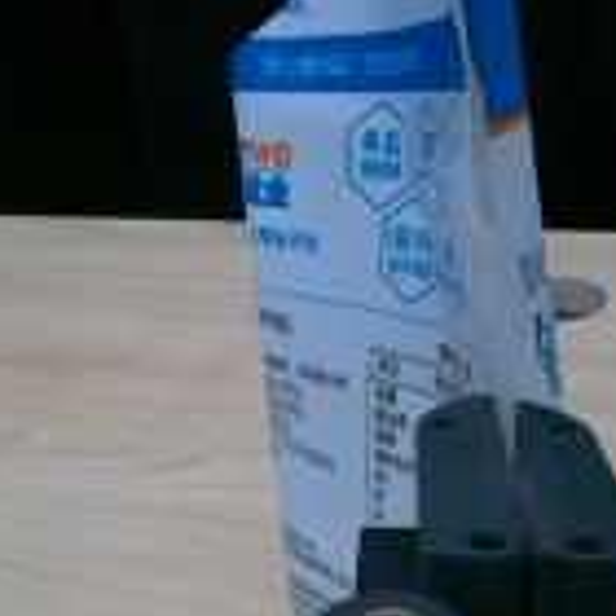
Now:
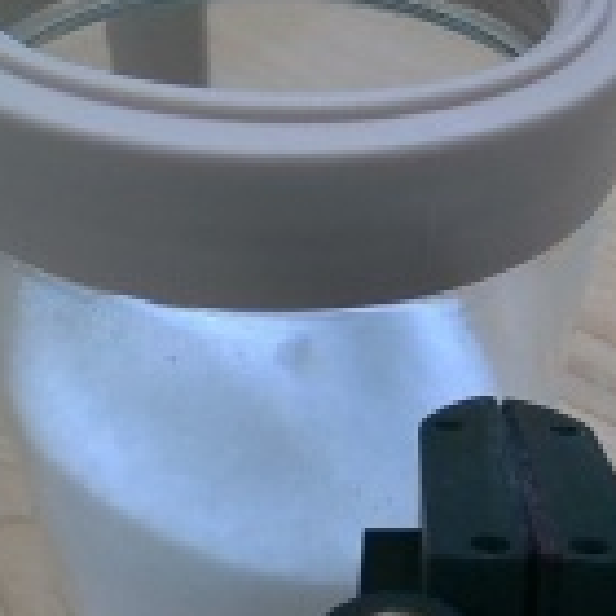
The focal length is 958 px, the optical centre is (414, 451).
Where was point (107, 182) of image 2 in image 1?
out of view
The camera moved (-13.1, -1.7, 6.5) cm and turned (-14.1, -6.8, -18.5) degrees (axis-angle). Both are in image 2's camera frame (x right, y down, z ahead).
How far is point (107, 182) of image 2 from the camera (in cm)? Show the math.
Match in image 1: out of view, so can't triangulate
Depth: about 7.7 cm
